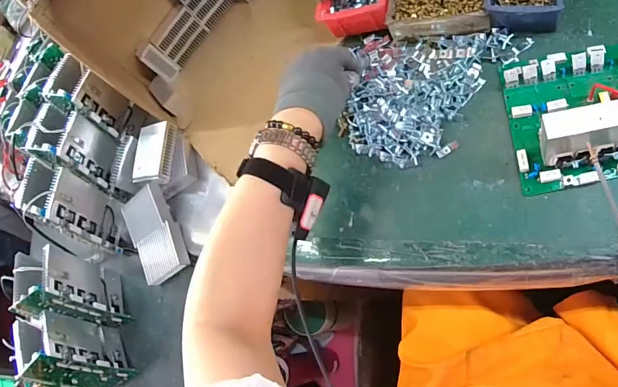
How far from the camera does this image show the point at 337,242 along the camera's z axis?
1.557ft

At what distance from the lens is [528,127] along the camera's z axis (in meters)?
0.390

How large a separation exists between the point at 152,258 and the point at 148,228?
0.151ft

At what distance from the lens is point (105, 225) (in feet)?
2.141

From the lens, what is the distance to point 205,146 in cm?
62.2

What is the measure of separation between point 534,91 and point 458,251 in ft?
0.660

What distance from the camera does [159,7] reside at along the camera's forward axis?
658 millimetres

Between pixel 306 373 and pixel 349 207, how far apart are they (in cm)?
56.5

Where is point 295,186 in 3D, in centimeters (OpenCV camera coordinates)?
(-1.3, -0.6, 39.8)

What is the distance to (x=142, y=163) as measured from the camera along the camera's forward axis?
62.3 cm

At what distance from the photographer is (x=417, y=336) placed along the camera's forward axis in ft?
1.658

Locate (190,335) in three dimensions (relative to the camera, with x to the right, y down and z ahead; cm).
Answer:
(-10.6, 11.9, 32.3)

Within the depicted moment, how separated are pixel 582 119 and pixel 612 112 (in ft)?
0.097

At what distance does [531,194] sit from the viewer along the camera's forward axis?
38.1cm

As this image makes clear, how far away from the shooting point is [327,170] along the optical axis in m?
0.506

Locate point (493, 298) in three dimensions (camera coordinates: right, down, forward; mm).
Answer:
(247, 154, 519)
